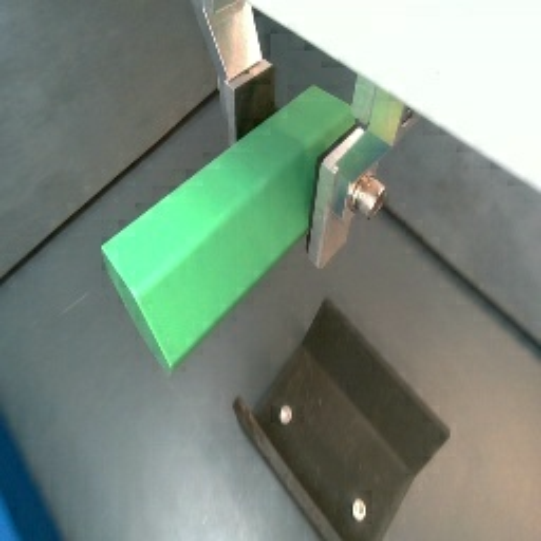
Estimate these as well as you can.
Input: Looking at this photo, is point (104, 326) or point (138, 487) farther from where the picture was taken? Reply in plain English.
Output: In terms of distance to the camera, between point (104, 326) and point (138, 487) the larger belongs to point (104, 326).
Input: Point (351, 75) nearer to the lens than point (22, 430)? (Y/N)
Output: N
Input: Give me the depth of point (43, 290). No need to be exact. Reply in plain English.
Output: Point (43, 290) has a depth from the camera of 33 centimeters.
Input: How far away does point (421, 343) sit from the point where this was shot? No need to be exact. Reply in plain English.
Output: Point (421, 343) has a depth from the camera of 30 centimeters.
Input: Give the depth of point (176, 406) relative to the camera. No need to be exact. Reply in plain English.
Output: The z-distance from the camera to point (176, 406) is 29 centimeters.
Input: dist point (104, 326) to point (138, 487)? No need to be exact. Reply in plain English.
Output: The segment joining point (104, 326) and point (138, 487) has a length of 12 centimeters.
